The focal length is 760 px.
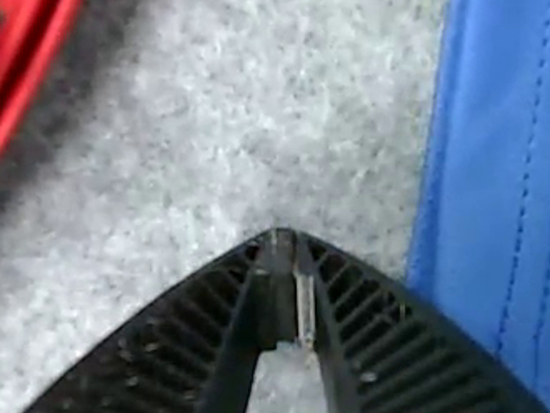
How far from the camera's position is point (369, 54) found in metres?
0.12

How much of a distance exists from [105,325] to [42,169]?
2.9 cm

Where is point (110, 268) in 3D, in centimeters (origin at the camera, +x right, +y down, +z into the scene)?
(-2.7, 1.0, 13.1)

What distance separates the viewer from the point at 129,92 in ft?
0.40

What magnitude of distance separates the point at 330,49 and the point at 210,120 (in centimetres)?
2.2

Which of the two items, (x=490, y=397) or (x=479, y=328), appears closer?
(x=490, y=397)

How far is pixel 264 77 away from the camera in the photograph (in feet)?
0.39

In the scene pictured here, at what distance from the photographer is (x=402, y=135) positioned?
4.73 inches

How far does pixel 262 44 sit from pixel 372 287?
4.1 cm

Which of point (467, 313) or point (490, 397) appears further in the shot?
point (467, 313)

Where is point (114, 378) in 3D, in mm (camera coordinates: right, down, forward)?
(-19, 21, 96)

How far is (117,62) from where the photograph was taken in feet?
0.39

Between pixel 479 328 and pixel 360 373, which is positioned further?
pixel 479 328

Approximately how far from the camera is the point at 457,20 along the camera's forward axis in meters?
0.11

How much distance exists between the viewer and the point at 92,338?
13.5 centimetres

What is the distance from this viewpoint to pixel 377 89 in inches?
4.65

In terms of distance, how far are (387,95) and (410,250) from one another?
2.6 centimetres

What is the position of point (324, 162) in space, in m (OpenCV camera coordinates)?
(0.008, -0.007, 0.123)

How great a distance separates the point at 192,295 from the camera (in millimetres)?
112

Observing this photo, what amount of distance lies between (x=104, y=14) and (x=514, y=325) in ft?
0.27
